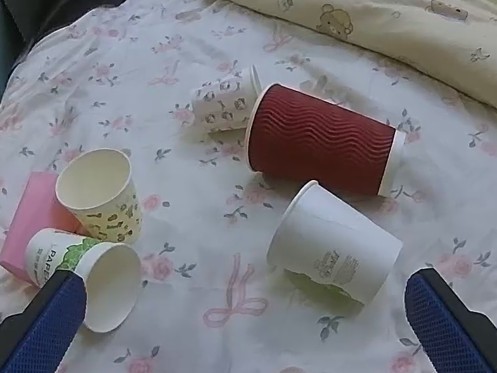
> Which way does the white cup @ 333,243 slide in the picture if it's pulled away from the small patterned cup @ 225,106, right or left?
Right.
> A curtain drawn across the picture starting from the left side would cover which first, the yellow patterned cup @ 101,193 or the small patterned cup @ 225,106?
The yellow patterned cup.
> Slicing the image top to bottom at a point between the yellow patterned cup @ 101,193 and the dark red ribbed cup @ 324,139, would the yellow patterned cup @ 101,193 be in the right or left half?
Left.
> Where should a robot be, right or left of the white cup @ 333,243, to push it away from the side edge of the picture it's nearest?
Right.
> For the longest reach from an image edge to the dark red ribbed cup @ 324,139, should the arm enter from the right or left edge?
Left.
